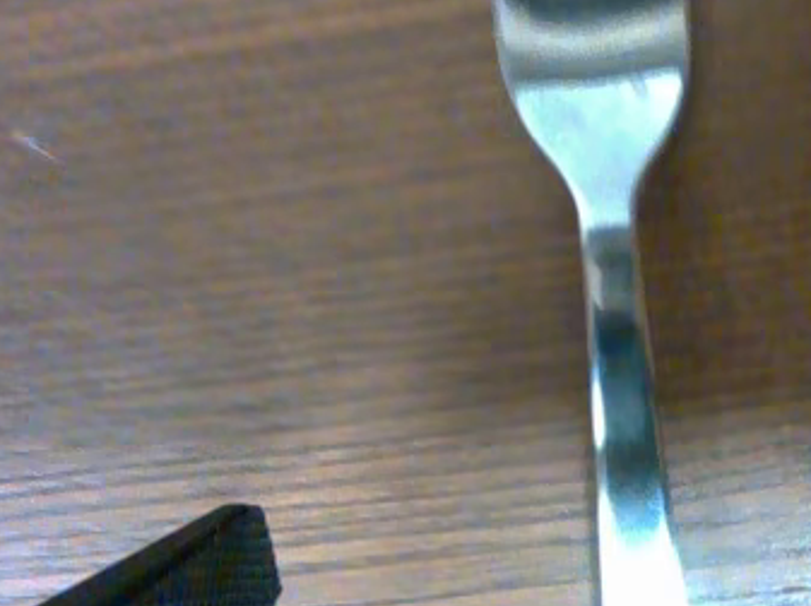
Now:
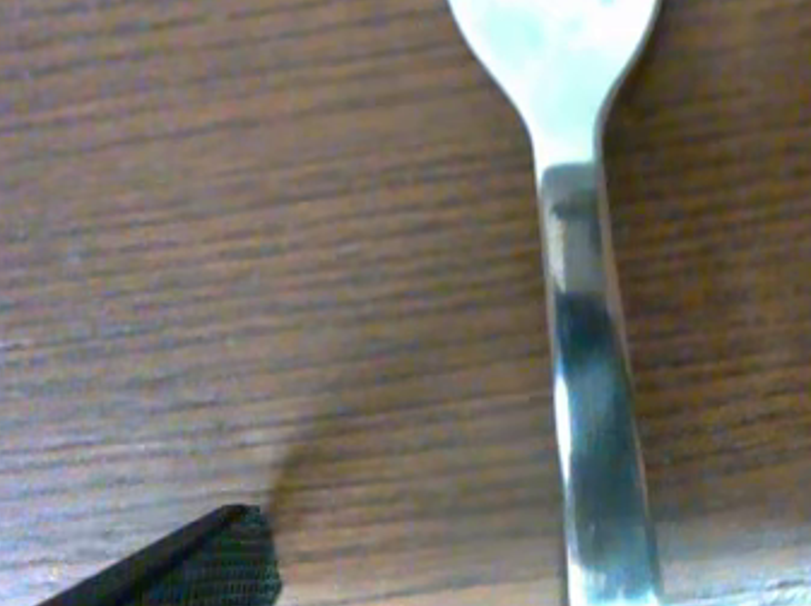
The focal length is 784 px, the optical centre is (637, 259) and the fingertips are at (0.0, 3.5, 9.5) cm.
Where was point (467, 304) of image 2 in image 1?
[516, 344]
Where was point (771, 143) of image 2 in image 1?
[778, 211]
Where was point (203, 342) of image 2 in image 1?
[294, 375]
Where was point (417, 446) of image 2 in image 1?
[472, 465]
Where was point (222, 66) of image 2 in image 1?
[316, 143]
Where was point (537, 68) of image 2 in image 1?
[582, 147]
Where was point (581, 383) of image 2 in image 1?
[613, 384]
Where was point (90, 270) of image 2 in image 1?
[201, 313]
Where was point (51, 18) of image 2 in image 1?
[180, 104]
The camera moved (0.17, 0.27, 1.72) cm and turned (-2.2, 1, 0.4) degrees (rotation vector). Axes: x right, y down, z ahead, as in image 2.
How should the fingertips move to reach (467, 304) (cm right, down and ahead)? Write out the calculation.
Same point in image 1: (516, 344)
Lens distortion: small
Corrected for the turn = (516, 344) rotated by (2.2, -1, -0.4) degrees = (503, 315)
Parallax in x = 503 - 467 = 36 px
Pixels from centre = 503 - 637 = -134 px
Depth = (focal length × move right - pixels from centre × move ahead) / parallax = (784 × 0.17 - (-134) × 1.72) / 36 = (133.28 - (-230.48)) / 36 = 363.76 / 36 = 10.1 cm
Right of the camera = (x - centre x) × depth / focal length = (467 - 637) × 10.1 / 784 = -2.2 cm
Down from the camera = (y - centre y) × depth / focal length = (304 - 259) × 10.1 / 784 = 0.6 cm
Offset = (right, down, depth) - fingertips = (-2.2, 0.6, 10.1) - (0.0, 3.5, 9.5) = (-2.2, -2.9, 0.6) cm
Between the fingers? no
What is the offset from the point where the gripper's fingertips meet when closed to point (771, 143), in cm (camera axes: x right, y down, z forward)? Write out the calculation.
Same point in image 1: (778, 211)
Lens distortion: small
Corrected for the turn = (778, 211) rotated by (2.2, -1, -0.4) degrees = (764, 180)
Parallax in y = 180 - 143 = 37 px
Pixels from centre = 180 - 259 = -79 px
Depth = (focal length × move down - pixels from centre × move ahead) / parallax = (784 × 0.27 - (-79) × 1.72) / 37 = (211.68 - (-135.88)) / 37 = 347.56 / 37 = 9.4 cm
Right of the camera = (x - centre x) × depth / focal length = (771 - 637) × 9.4 / 784 = 1.6 cm
Down from the camera = (y - centre y) × depth / focal length = (143 - 259) × 9.4 / 784 = -1.4 cm
Offset = (right, down, depth) - fingertips = (1.6, -1.4, 9.4) - (0.0, 3.5, 9.5) = (1.6, -4.9, -0.1) cm
Between the fingers? no
